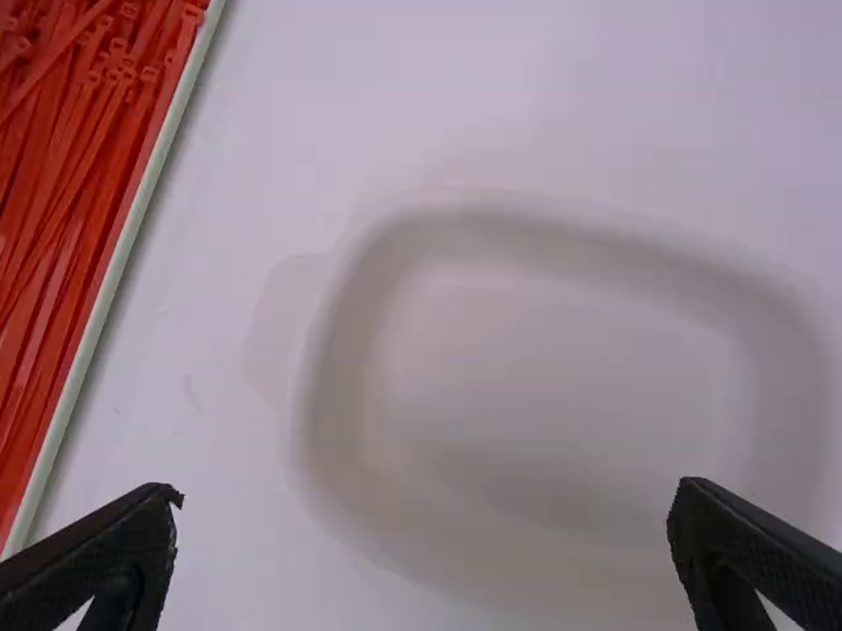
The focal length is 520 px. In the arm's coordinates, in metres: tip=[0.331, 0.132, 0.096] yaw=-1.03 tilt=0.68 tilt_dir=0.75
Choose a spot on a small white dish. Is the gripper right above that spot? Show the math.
Small white dish: at (554, 383)
Where the gripper would land: (477, 464)
Gap right in the picture ~ 0.034 m
Gap up in the picture ~ 0.035 m
Picture right, in the arm's axes = (cos(yaw), sin(yaw)) = (cos(-1.03), sin(-1.03)) = (0.515, -0.857)
Picture up, in the arm's axes = (-sin(yaw), cos(yaw)) = (0.857, 0.515)
Move = gap right * picture right + gap up * picture up = 0.034 * (0.515, -0.857) + 0.035 * (0.857, 0.515) = (0.048, -0.011) m
Goal = tip + move = (0.331, 0.132) + (0.048, -0.011) = (0.379, 0.121) m
Length of the move = sqrt(0.048**2 + (-0.011)**2) = 0.049 m
Lined up (within 0.02 m)? 0.049 >= 0.02, so no
